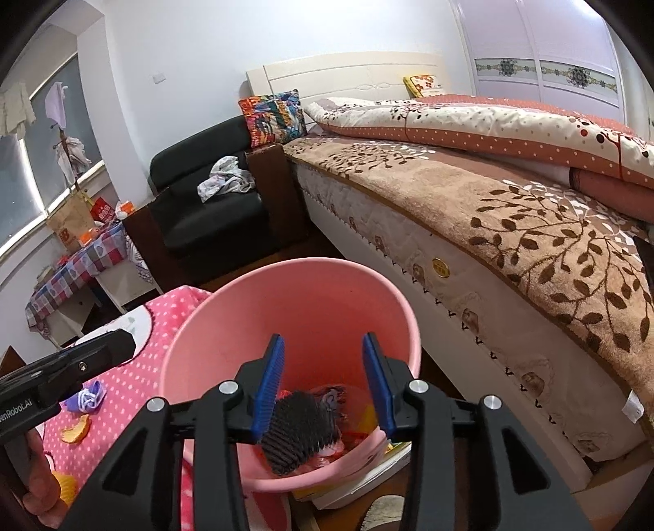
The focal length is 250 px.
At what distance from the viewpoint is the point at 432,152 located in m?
0.55

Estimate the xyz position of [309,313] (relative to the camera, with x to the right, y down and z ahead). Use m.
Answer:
(-0.018, 0.041, 0.286)

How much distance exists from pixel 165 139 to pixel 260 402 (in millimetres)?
1968

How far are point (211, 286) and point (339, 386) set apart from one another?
1.09 m

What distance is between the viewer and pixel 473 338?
0.38 m

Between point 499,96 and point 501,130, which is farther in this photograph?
point 499,96

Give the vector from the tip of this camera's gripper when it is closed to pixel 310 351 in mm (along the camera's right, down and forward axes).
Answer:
(-21, 60, 187)

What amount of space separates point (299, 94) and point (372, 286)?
68.21 inches

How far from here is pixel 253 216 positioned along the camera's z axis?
115.3 centimetres

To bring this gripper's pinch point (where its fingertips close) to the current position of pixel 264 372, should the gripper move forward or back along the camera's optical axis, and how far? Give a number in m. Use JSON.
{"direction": "back", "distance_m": 0.040}

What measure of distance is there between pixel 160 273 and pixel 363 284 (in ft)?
4.21

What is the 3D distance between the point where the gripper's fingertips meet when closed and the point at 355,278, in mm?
118

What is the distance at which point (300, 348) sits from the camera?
1.025ft

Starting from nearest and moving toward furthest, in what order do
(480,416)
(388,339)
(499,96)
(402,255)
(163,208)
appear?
1. (480,416)
2. (388,339)
3. (402,255)
4. (163,208)
5. (499,96)

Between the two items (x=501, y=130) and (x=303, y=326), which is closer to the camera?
(x=303, y=326)

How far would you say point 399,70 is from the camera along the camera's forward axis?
4.820 ft

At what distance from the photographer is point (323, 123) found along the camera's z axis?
1.15 m

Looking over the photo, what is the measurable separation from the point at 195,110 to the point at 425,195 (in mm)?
1757

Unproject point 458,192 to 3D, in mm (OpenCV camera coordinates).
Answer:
(219, -140, 359)

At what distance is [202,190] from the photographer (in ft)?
3.93

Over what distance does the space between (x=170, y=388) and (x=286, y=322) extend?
15.5 cm

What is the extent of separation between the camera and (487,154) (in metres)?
0.43

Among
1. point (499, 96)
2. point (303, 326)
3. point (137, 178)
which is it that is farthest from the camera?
point (499, 96)

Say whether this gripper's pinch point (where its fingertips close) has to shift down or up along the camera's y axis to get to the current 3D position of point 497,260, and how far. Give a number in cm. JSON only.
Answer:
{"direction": "up", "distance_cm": 5.7}

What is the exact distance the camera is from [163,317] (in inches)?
11.23

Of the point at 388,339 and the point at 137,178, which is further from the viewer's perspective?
the point at 137,178

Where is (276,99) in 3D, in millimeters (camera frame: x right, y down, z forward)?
(-310, -1130, 1282)
